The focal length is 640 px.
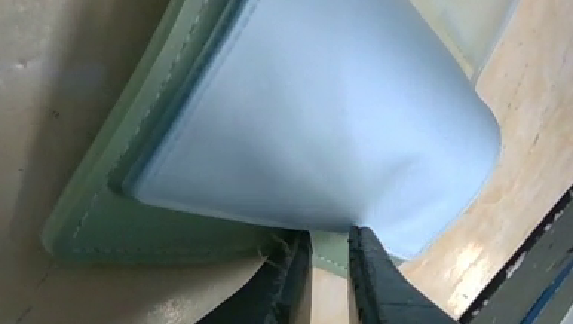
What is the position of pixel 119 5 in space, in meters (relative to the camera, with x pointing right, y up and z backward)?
(-0.024, 0.023, -0.096)

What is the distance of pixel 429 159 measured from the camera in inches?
5.73

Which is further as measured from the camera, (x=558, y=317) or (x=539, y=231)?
(x=558, y=317)

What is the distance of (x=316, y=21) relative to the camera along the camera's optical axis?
0.349ft

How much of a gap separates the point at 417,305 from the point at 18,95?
0.07 m

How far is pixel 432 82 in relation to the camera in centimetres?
13.8

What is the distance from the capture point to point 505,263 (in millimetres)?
293

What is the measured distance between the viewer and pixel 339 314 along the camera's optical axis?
0.605 feet

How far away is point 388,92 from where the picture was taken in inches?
4.97

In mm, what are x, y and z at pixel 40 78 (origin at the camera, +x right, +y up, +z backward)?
(-34, 12, -92)

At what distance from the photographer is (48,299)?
10.8 centimetres

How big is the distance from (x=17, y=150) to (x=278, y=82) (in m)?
0.04

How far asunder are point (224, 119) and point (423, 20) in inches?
2.32

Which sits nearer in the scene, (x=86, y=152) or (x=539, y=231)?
(x=86, y=152)

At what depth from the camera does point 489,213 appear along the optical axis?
0.24 m

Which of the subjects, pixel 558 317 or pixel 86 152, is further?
pixel 558 317

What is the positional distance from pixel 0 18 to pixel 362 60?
0.06 metres

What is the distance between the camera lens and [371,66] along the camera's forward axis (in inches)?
4.73

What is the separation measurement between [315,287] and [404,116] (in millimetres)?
59

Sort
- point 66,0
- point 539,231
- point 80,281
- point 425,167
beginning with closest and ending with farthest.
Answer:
point 66,0, point 80,281, point 425,167, point 539,231

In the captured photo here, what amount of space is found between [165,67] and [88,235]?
3.1 centimetres

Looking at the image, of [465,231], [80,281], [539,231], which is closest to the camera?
[80,281]

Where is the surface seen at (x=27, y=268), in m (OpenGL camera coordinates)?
(-0.040, -0.017, -0.102)
